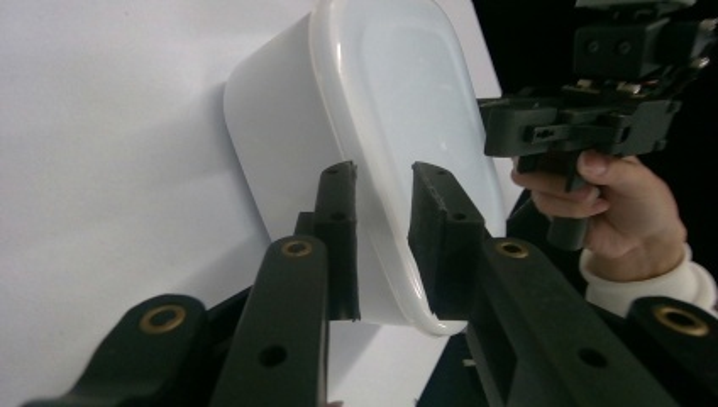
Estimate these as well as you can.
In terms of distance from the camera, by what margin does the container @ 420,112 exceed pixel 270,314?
about 8.2 cm
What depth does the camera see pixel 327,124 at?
about 10.6 cm
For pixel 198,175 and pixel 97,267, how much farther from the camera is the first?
about 3.0 cm
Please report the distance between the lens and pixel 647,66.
about 21.8 cm
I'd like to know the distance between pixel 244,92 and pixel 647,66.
about 23.4 cm
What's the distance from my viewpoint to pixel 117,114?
about 11.6 cm
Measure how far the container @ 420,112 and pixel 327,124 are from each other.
about 4.6 cm
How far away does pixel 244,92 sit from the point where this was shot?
about 13.2 cm
